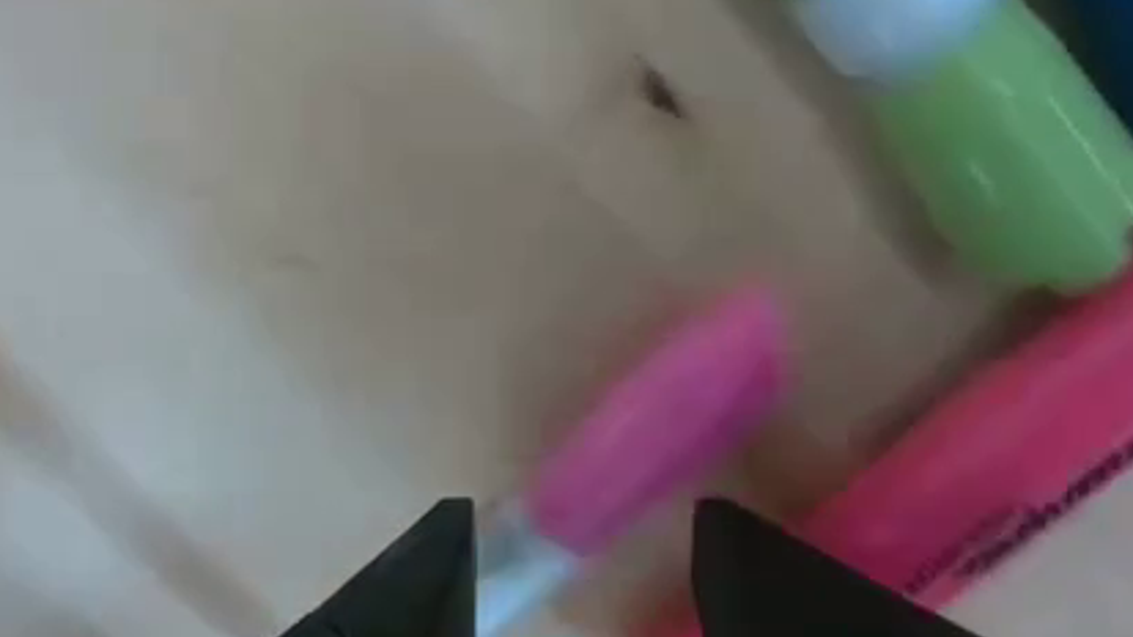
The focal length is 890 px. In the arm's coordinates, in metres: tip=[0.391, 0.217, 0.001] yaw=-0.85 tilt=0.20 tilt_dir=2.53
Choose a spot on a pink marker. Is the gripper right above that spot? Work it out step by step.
Pink marker: pixel (662, 415)
Spot straight below the gripper: (587, 514)
Offset right in the image ≈ 0.008 m
Offset up in the image ≈ 0.014 m
Image right, in the arm's axes = (cos(yaw), sin(yaw)) = (cos(-0.85), sin(-0.85)) = (0.660, -0.751)
Image up, in the arm's axes = (-sin(yaw), cos(yaw)) = (0.751, 0.660)
Move = offset right · image right + offset up · image up = 0.008 · (0.660, -0.751) + 0.014 · (0.751, 0.660) = (0.016, 0.003) m
New position = tip + move = (0.391, 0.217) + (0.016, 0.003) = (0.407, 0.220) m
Distance to move = √(0.016² + 0.003²) = 0.016 m
Lined up (within 0.02 m)? 0.016 < 0.02, so yes
